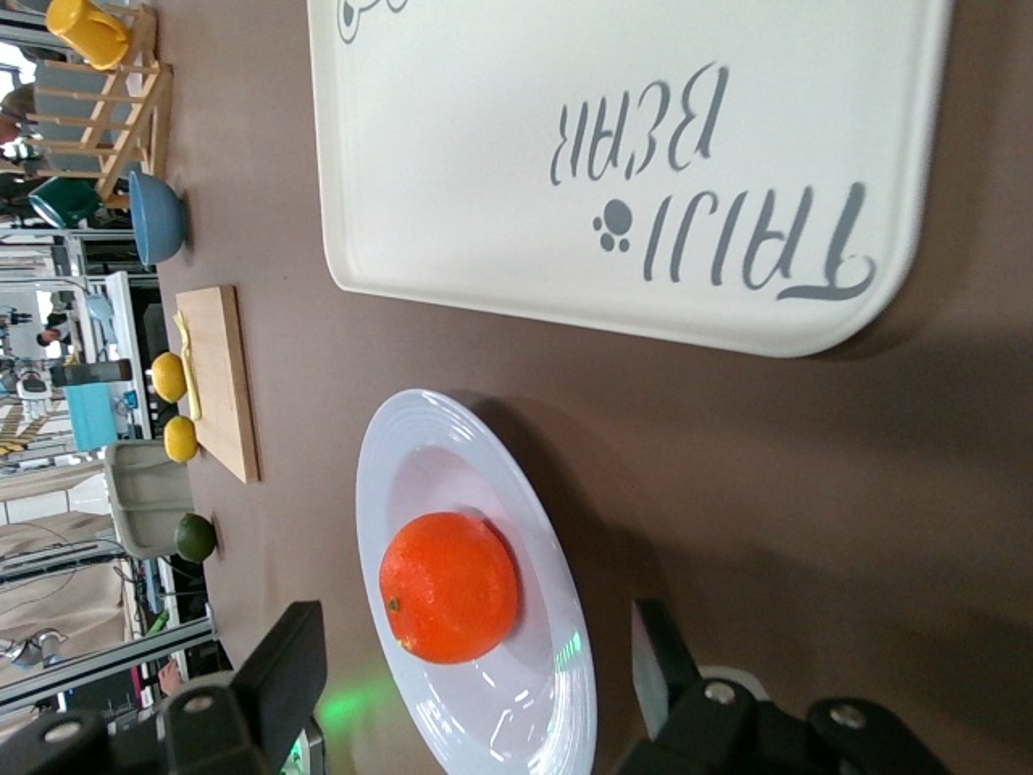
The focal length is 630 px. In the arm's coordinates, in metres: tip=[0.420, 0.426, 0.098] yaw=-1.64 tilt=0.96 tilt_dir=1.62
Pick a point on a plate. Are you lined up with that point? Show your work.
Plate: pixel (514, 709)
Going straight down, the gripper lands at: (713, 524)
Gap right in the picture ≈ -0.101 m
Gap up in the picture ≈ -0.134 m
Picture right, in the arm's axes = (cos(yaw), sin(yaw)) = (cos(-1.64), sin(-1.64)) = (-0.069, -0.998)
Picture up, in the arm's axes = (-sin(yaw), cos(yaw)) = (0.998, -0.069)
Move = gap right × picture right + gap up × picture up = -0.101 × (-0.069, -0.998) + (-0.134) × (0.998, -0.069) = (-0.127, 0.110) m
Goal = tip + move = (0.420, 0.426) + (-0.127, 0.110) = (0.293, 0.536) m
Distance to move = √((-0.127)² + 0.110²) = 0.168 m
Lined up (within 0.02 m)? 0.168 ≥ 0.02, so no
